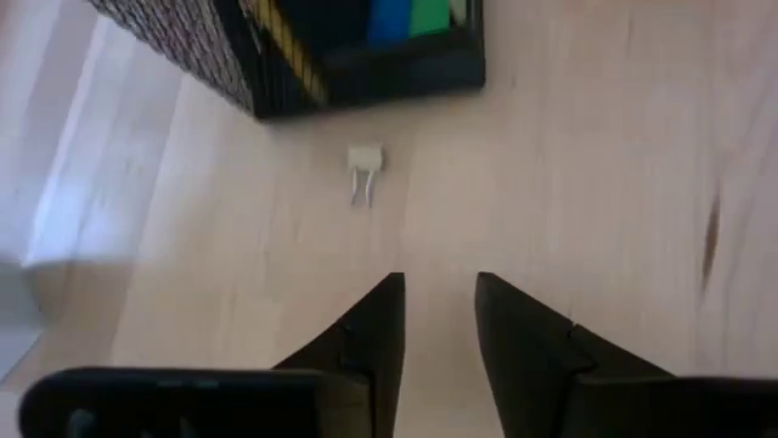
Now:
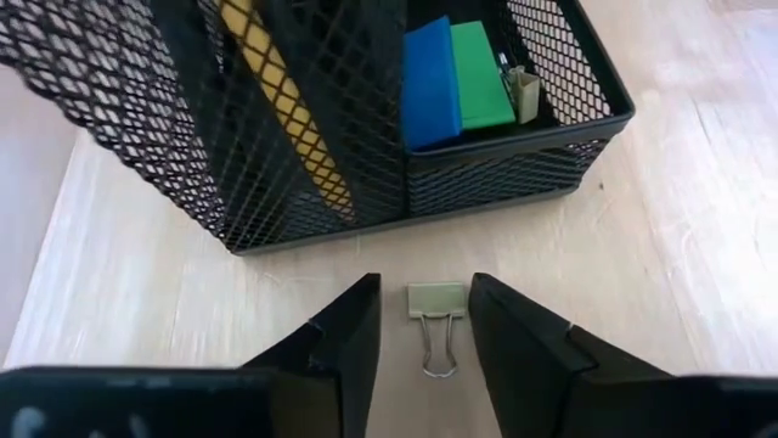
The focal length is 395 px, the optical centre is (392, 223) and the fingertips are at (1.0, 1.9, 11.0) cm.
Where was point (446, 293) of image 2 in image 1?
[371, 155]
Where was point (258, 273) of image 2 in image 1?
[270, 134]
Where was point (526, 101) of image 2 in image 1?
[460, 7]
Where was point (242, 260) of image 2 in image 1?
[262, 125]
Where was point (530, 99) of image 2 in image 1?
[462, 5]
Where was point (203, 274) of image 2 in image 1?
[235, 132]
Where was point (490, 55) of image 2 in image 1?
out of view
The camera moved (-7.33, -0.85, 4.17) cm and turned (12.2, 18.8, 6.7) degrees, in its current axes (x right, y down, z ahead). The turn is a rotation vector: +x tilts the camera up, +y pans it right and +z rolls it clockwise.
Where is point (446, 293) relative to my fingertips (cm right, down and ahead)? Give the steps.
Same point in image 1: (371, 155)
Lens distortion: small
Without the rotation = (371, 155) rotated by (-12.2, -18.8, -6.7) degrees = (231, 250)
Parallax in x = 231 - 446 = -215 px
Pixels from centre = 231 - 392 = -161 px
Depth = (focal length * move right - pixels from centre * move ahead) / parallax = (395 * (-7.33) - (-161) * 4.17) / (-215) = (-2895.35 - (-671.37)) / (-215) = -2223.98 / (-215) = 10.3 cm
Right of the camera = (x - centre x) * depth / focal length = (446 - 392) * 10.3 / 395 = 1.4 cm
Down from the camera = (y - centre y) * depth / focal length = (293 - 223) * 10.3 / 395 = 1.8 cm
From the fingertips = (right, down, depth) - fingertips = (1.4, 1.8, 10.3) - (1.0, 1.9, 11.0) = (0.4, -0.1, -0.7) cm
Between the fingers? yes
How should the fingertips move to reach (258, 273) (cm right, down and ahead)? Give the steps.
Same point in image 1: (270, 134)
Lens distortion: small
Without the rotation = (270, 134) rotated by (-12.2, -18.8, -6.7) degrees = (104, 237)
Parallax in x = 104 - 258 = -154 px
Pixels from centre = 104 - 392 = -288 px
Depth = (focal length * move right - pixels from centre * move ahead) / parallax = (395 * (-7.33) - (-288) * 4.17) / (-154) = (-2895.35 - (-1200.96)) / (-154) = -1694.39 / (-154) = 11.0 cm
Right of the camera = (x - centre x) * depth / focal length = (258 - 392) * 11.0 / 395 = -3.7 cm
Down from the camera = (y - centre y) * depth / focal length = (273 - 223) * 11.0 / 395 = 1.4 cm
From the fingertips = (right, down, depth) - fingertips = (-3.7, 1.4, 11.0) - (1.0, 1.9, 11.0) = (-4.7, -0.5, 0.0) cm
Between the fingers? maybe
